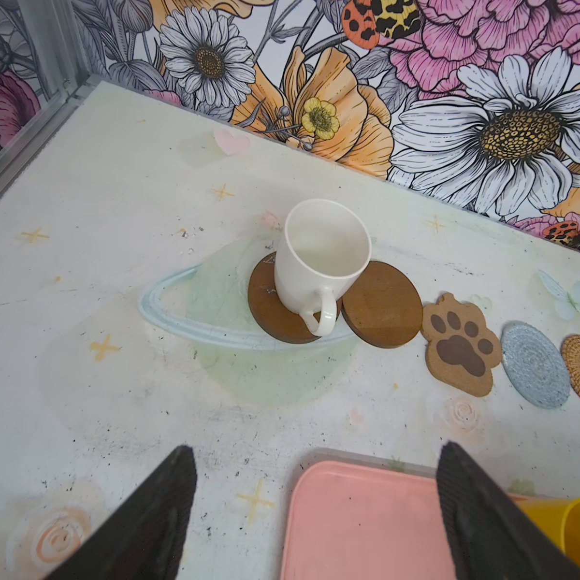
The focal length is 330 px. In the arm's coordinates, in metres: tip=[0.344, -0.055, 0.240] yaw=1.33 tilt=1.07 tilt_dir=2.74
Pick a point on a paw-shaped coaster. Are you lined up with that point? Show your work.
Paw-shaped coaster: pixel (464, 347)
Going straight down, the gripper lands at: (238, 495)
Offset right in the image ~ 0.262 m
Offset up in the image ~ 0.149 m
Image right, in the arm's axes = (cos(yaw), sin(yaw)) = (cos(1.33), sin(1.33)) = (0.238, 0.971)
Image up, in the arm's axes = (-sin(yaw), cos(yaw)) = (-0.971, 0.238)
Move = offset right * image right + offset up * image up = 0.262 * (0.238, 0.971) + 0.149 * (-0.971, 0.238) = (-0.082, 0.290) m
New position = tip + move = (0.344, -0.055) + (-0.082, 0.290) = (0.262, 0.235) m
Length of the move = sqrt((-0.082)**2 + 0.290**2) = 0.301 m
Lined up (within 0.02 m)? 0.301 >= 0.02, so no
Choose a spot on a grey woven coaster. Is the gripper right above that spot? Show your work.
Grey woven coaster: pixel (531, 361)
Going straight down, the gripper lands at: (238, 495)
Offset right in the image ~ 0.367 m
Offset up in the image ~ 0.142 m
Image right, in the arm's axes = (cos(yaw), sin(yaw)) = (cos(1.33), sin(1.33)) = (0.238, 0.971)
Image up, in the arm's axes = (-sin(yaw), cos(yaw)) = (-0.971, 0.238)
Move = offset right * image right + offset up * image up = 0.367 * (0.238, 0.971) + 0.142 * (-0.971, 0.238) = (-0.051, 0.390) m
New position = tip + move = (0.344, -0.055) + (-0.051, 0.390) = (0.293, 0.335) m
Length of the move = sqrt((-0.051)**2 + 0.390**2) = 0.393 m
Lined up (within 0.02 m)? 0.393 >= 0.02, so no
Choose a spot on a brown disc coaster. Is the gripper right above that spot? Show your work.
Brown disc coaster: pixel (283, 325)
Going straight down, the gripper lands at: (238, 495)
Offset right in the image ~ 0.028 m
Offset up in the image ~ 0.145 m
Image right, in the arm's axes = (cos(yaw), sin(yaw)) = (cos(1.33), sin(1.33)) = (0.238, 0.971)
Image up, in the arm's axes = (-sin(yaw), cos(yaw)) = (-0.971, 0.238)
Move = offset right * image right + offset up * image up = 0.028 * (0.238, 0.971) + 0.145 * (-0.971, 0.238) = (-0.134, 0.062) m
New position = tip + move = (0.344, -0.055) + (-0.134, 0.062) = (0.210, 0.007) m
Length of the move = sqrt((-0.134)**2 + 0.062**2) = 0.148 m
Lined up (within 0.02 m)? 0.148 >= 0.02, so no
